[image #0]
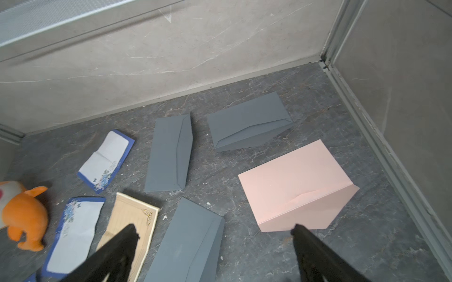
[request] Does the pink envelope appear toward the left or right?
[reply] right
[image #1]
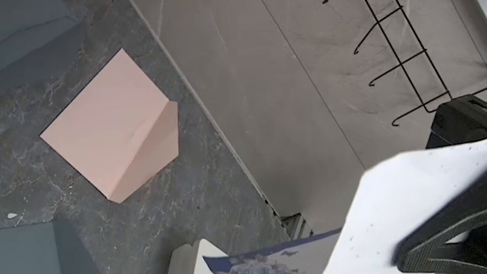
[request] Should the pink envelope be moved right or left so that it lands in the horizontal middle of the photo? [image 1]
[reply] right
